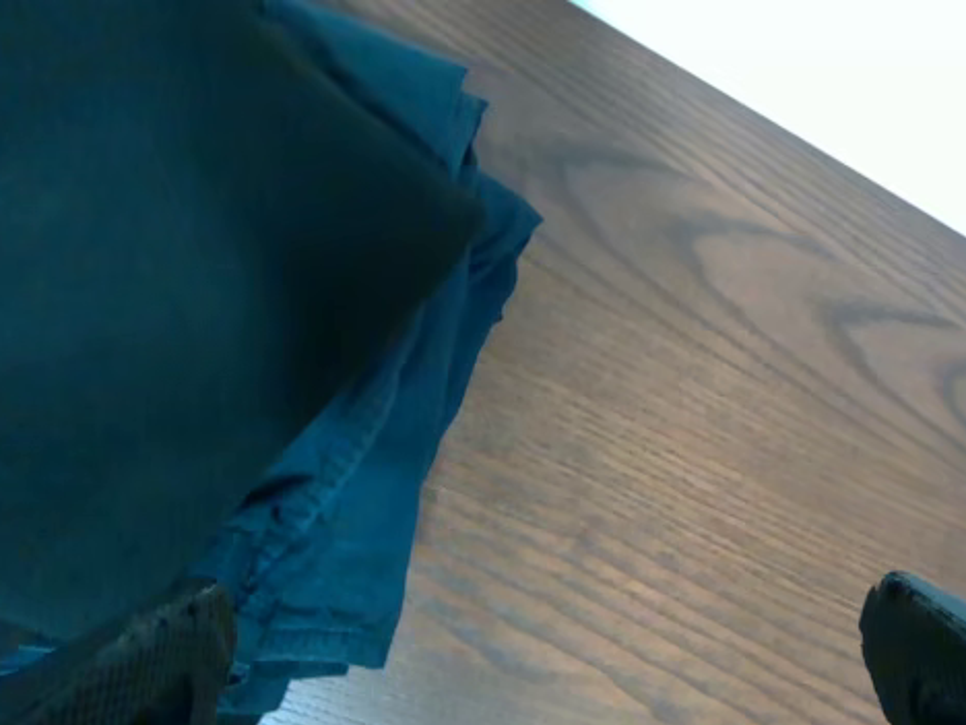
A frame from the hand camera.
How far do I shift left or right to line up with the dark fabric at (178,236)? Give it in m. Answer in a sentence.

For the fingers to line up with the dark fabric at (178,236), the hand should shift 0.101 metres to the left.

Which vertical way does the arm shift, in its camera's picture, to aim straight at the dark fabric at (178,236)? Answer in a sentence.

For the fingers to point right at the dark fabric at (178,236), the wrist-cam view says move up.

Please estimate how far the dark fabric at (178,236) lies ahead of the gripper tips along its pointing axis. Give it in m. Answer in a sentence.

Moving straight along its axis, the tool tip reaches the level of the dark fabric at (178,236) after 0.109 metres.

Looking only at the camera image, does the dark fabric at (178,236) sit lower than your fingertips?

No.

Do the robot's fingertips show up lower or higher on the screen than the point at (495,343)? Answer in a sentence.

In the photo, the robot's fingertips appear lower than the point at (495,343).

